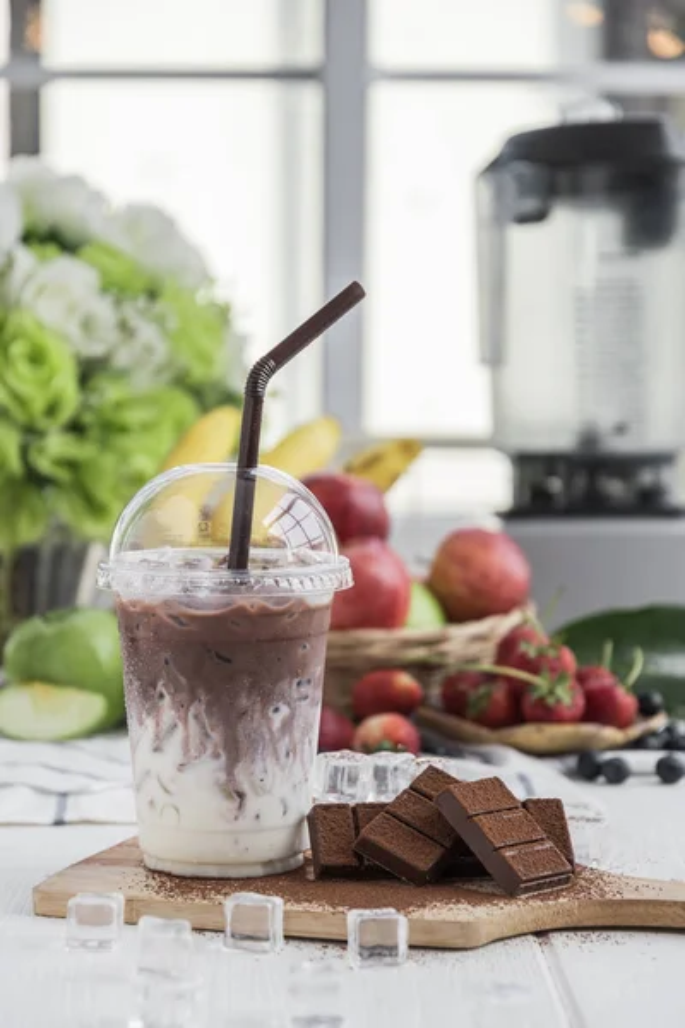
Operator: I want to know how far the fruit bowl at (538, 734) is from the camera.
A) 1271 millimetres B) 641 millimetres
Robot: A)
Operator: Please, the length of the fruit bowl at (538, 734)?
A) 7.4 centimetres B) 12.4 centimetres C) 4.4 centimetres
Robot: B)
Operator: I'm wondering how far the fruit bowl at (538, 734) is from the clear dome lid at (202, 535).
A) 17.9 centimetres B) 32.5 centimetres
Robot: B)
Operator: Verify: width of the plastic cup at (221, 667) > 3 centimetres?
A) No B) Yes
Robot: B)
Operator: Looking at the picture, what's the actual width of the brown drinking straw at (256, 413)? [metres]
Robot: 0.007 metres
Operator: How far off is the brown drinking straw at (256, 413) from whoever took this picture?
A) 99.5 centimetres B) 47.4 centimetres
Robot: A)
